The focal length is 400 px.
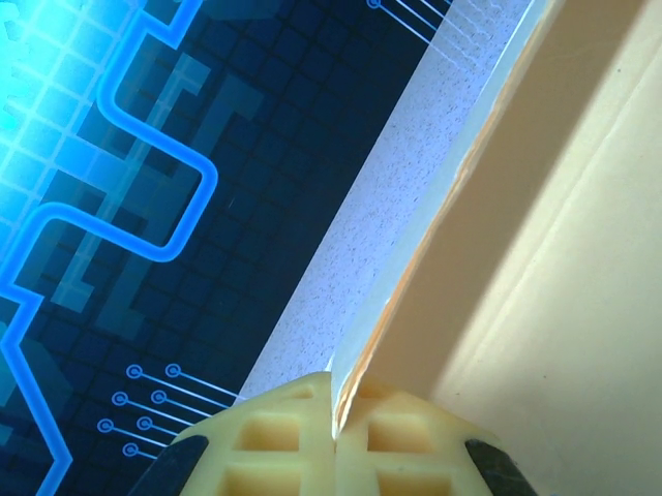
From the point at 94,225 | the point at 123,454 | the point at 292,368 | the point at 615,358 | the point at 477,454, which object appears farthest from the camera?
the point at 123,454

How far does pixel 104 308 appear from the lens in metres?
0.452

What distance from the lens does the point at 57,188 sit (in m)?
0.423

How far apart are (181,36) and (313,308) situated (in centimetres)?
32.4

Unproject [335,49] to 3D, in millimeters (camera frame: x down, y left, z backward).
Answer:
(-233, -5, -471)

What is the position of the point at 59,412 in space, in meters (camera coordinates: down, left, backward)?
(0.190, 0.311, -0.457)

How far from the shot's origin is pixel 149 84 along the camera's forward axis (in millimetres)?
430

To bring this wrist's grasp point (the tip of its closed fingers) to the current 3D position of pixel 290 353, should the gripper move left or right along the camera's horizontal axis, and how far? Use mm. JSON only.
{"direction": "left", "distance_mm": 43}

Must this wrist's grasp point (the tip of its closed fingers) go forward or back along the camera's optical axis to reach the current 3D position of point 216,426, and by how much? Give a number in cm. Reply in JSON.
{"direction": "back", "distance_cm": 2.7}

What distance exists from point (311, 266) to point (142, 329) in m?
0.210

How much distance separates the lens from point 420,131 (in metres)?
0.384

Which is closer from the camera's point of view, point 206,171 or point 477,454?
point 477,454

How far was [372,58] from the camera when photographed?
0.483 m

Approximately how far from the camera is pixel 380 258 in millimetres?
329

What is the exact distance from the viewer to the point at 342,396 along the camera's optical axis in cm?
7.5

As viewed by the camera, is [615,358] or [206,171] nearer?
[615,358]

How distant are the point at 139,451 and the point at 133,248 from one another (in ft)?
0.818

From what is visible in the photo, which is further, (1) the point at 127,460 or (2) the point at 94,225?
(1) the point at 127,460

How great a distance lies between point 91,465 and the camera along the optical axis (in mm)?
474

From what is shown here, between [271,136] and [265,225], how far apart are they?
104mm

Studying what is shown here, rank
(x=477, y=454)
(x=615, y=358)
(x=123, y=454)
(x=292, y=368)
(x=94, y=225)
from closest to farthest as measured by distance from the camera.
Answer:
(x=477, y=454)
(x=615, y=358)
(x=292, y=368)
(x=94, y=225)
(x=123, y=454)

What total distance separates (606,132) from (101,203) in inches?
17.97

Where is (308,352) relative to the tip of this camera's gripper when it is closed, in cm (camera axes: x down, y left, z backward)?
(6.2, 2.1, -27.4)

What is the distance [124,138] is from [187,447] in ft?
1.469

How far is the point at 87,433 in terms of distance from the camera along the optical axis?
46.7 cm

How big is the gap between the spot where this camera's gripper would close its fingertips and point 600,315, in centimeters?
8.4

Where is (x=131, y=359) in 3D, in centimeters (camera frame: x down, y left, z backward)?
(13.1, 23.3, -46.7)
